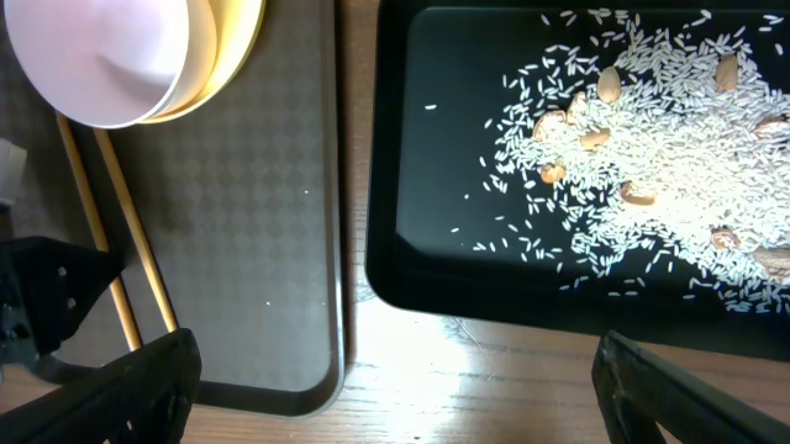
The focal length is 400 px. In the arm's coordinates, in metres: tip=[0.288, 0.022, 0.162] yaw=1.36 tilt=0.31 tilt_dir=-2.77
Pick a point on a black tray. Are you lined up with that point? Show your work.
Black tray: pixel (453, 42)
Going straight down, the gripper lands at: (437, 228)
Gap right in the picture ≈ 0.007 m
Gap up in the picture ≈ 0.114 m
Picture right, in the arm's axes = (cos(yaw), sin(yaw)) = (cos(1.36), sin(1.36)) = (0.209, 0.978)
Picture up, in the arm's axes = (-sin(yaw), cos(yaw)) = (-0.978, 0.209)
Move = gap right * picture right + gap up * picture up = 0.007 * (0.209, 0.978) + 0.114 * (-0.978, 0.209) = (-0.110, 0.031) m
Goal = tip + move = (0.288, 0.022) + (-0.110, 0.031) = (0.178, 0.053) m
Distance to move = sqrt((-0.110)^2 + 0.031^2) = 0.114 m
Lined up (within 0.02 m)? 0.114 >= 0.02, so no
